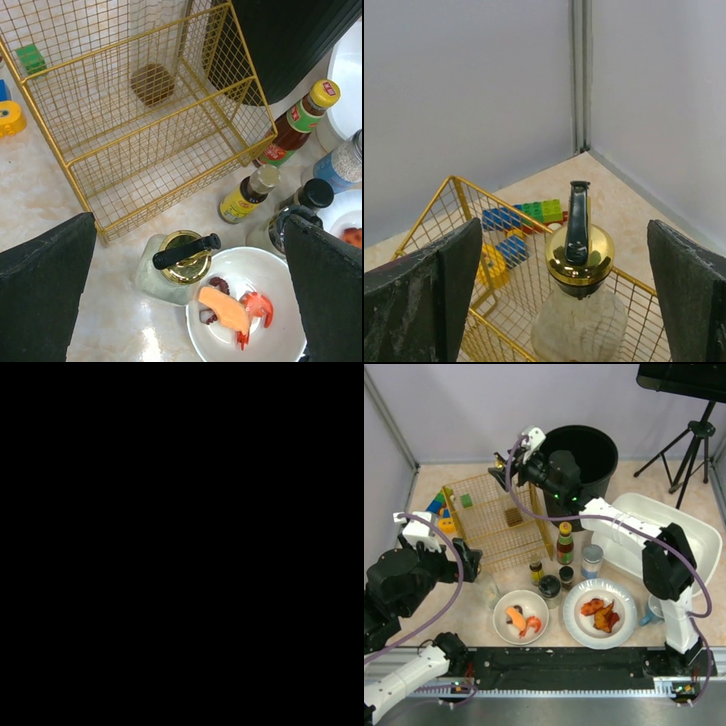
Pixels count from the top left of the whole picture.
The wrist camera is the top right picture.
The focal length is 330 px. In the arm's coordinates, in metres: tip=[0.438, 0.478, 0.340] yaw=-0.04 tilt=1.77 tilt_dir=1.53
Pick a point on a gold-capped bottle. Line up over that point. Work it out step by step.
Gold-capped bottle: pixel (579, 324)
Going straight down, the gripper lands at: (565, 247)
Error right in the picture ~ 0.007 m
Error up in the picture ~ -0.006 m
Picture right, in the arm's axes = (cos(yaw), sin(yaw)) = (cos(-0.04), sin(-0.04)) = (0.999, -0.040)
Picture up, in the arm's axes = (-sin(yaw), cos(yaw)) = (0.040, 0.999)
Move = error right * picture right + error up * picture up = 0.007 * (0.999, -0.040) + (-0.006) * (0.040, 0.999) = (0.007, -0.006) m
Goal = tip + move = (0.438, 0.478) + (0.007, -0.006) = (0.445, 0.472) m
Length of the move = sqrt(0.007**2 + (-0.006)**2) = 0.009 m
Already lined up (within 0.02 m)? 0.009 < 0.02, so yes
